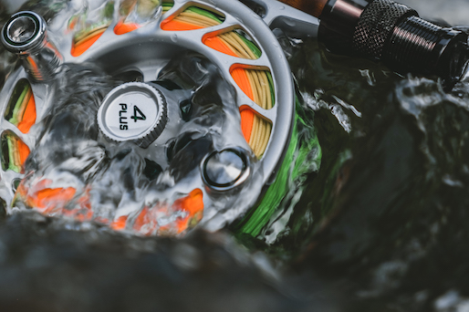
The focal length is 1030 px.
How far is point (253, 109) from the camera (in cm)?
27.7
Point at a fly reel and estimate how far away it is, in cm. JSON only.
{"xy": [145, 104], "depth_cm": 28.5}
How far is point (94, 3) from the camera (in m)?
0.308
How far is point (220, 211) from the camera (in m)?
0.263
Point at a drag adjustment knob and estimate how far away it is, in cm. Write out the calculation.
Position in the image: (133, 114)
Opposite edges: (98, 119), (166, 109)
Size in the image = √((166 - 98)² + (119 - 109)²) = 69 px
Actual size ≈ 1.9 cm
Depth = focal length · actual size / size in the image = 1030 · 1.9 / 69 = 28.4 cm
